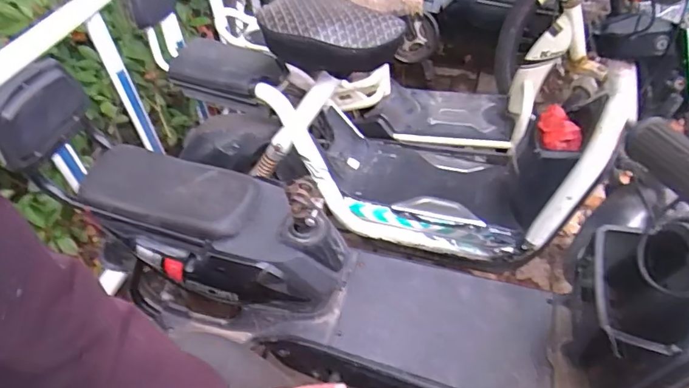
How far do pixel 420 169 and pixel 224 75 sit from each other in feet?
1.776

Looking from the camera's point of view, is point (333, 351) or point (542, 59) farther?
point (542, 59)

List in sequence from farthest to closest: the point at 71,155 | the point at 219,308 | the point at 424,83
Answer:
the point at 424,83
the point at 71,155
the point at 219,308

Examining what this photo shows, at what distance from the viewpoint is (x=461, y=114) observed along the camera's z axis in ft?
5.120

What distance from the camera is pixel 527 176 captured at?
116.4 centimetres

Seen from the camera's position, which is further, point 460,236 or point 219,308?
point 460,236

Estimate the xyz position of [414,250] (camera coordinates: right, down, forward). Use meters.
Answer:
(0.171, 0.140, 1.199)

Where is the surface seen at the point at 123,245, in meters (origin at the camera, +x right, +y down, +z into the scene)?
(-0.409, 0.096, 0.903)

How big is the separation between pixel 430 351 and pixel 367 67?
1.915 feet

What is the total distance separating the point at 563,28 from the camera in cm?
131.6

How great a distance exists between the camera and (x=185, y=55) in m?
1.234

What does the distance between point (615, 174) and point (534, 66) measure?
0.400m

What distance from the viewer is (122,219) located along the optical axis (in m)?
0.883

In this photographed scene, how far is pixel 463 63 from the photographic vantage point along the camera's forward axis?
7.340 ft

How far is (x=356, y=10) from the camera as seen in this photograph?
1053mm

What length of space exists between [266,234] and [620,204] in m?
0.812

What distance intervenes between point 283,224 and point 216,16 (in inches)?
41.61

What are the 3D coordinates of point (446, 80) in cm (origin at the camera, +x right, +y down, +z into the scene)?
(44.7, -49.8, 214.5)

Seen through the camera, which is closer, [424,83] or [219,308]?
[219,308]

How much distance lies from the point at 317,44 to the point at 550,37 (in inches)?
28.61

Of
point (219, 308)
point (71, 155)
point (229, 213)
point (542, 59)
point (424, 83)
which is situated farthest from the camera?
point (424, 83)

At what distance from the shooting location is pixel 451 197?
1183mm

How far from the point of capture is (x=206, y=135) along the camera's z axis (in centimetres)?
131.3
